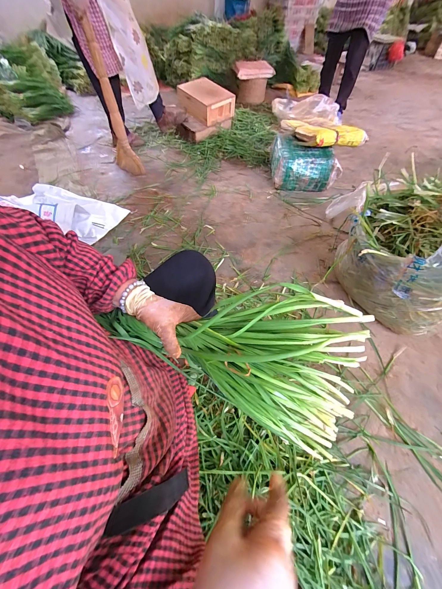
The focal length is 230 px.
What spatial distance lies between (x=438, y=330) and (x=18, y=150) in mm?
2678

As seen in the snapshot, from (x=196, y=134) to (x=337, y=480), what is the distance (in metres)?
2.068

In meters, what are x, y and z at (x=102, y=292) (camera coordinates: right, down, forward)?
(-0.198, -0.003, 0.383)

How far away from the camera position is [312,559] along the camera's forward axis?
0.540 m

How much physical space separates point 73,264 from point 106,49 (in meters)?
1.581

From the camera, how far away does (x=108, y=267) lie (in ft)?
1.233

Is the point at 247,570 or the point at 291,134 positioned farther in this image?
the point at 291,134

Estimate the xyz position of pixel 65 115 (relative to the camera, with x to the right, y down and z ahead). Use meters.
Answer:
(-1.289, -1.478, 1.900)

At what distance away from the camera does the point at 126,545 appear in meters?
0.280

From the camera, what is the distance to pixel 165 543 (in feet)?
1.069

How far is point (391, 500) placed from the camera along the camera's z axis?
2.099ft

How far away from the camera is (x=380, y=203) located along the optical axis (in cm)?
93.0

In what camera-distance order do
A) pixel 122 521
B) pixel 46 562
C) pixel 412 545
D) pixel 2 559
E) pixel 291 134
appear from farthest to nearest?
1. pixel 291 134
2. pixel 412 545
3. pixel 122 521
4. pixel 46 562
5. pixel 2 559

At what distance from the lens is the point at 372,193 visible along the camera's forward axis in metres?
0.917

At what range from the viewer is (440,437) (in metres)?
0.742

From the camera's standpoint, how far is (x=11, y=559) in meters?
0.142

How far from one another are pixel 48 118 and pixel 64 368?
2532mm

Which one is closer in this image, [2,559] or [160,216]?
[2,559]

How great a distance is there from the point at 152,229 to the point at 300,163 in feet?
3.099

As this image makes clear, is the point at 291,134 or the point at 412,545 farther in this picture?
the point at 291,134

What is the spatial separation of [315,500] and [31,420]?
752 mm

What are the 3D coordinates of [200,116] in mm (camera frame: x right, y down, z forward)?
(-140, -1223, 1581)

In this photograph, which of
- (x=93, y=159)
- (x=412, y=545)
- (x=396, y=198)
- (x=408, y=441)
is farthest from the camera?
(x=93, y=159)
